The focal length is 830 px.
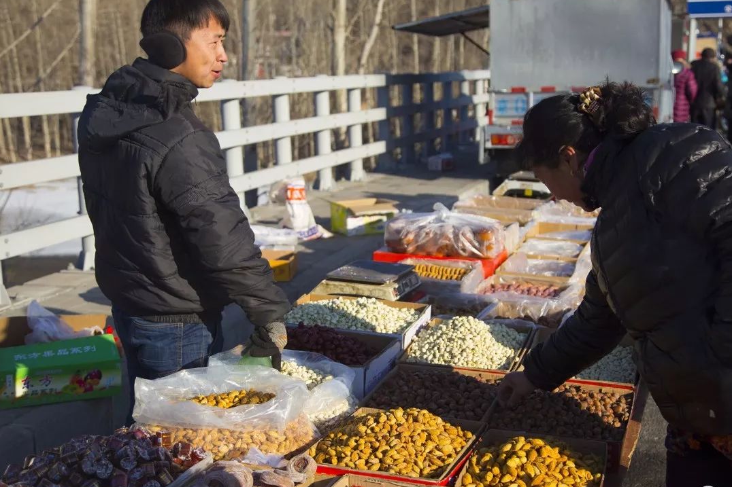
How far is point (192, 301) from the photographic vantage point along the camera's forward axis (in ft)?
9.83

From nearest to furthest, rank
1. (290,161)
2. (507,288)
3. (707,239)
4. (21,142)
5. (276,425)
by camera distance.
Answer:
(707,239), (276,425), (507,288), (290,161), (21,142)

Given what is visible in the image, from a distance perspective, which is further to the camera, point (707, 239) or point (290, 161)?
point (290, 161)

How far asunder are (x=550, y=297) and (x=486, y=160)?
395 inches

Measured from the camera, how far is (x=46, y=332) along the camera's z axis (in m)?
4.24

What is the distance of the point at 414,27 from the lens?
1365 centimetres

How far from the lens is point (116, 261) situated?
2.95 meters

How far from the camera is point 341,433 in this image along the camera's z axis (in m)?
3.15

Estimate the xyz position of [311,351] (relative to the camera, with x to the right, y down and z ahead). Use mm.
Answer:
(-258, 511, 3939)

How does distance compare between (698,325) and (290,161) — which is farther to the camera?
(290,161)

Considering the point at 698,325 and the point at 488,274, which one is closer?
the point at 698,325

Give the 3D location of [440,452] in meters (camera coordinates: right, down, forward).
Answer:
(0.27, 0.75, 2.97)

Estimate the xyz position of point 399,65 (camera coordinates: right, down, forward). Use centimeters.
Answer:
(124, -653, 3057)

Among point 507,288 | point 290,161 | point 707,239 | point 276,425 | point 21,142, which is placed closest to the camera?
point 707,239

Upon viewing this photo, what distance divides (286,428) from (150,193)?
39.0 inches

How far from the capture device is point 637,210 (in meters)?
2.26

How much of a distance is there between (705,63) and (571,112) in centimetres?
1294

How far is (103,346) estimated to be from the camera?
161 inches

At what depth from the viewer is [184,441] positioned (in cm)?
294

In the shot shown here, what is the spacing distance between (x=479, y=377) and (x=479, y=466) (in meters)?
0.89

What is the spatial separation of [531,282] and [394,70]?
741 inches

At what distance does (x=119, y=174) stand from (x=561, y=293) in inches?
127

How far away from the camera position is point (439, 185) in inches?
463
